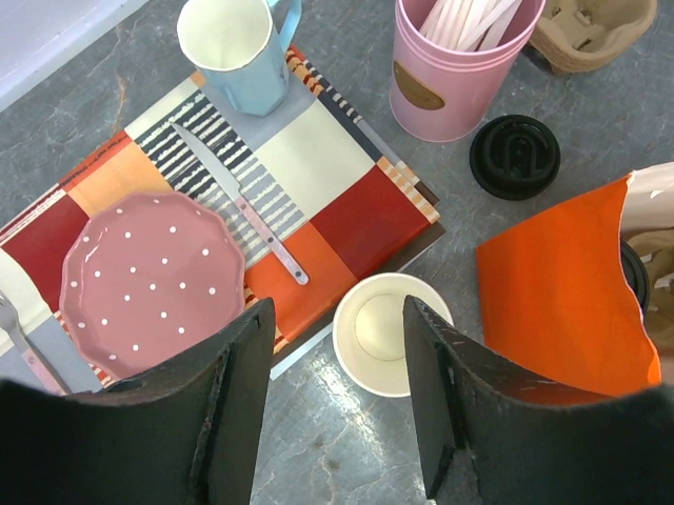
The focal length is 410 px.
From this photo, how wide is the loose black lid @ (515, 157)? Reply in plain English. Answer: The estimated width of the loose black lid @ (515, 157) is 0.089 m.
Of the knife @ (237, 201) and the light-blue mug @ (237, 47), which has the smaller depth? Reply in plain English. Answer: Between the knife @ (237, 201) and the light-blue mug @ (237, 47), the one more in the foreground is the light-blue mug.
How far would I have to move to get from the lidless paper cup @ (384, 331) to the striped placemat @ (306, 158) in a straight line? Reply in plain English. Answer: The distance of the lidless paper cup @ (384, 331) from the striped placemat @ (306, 158) is about 0.199 m.
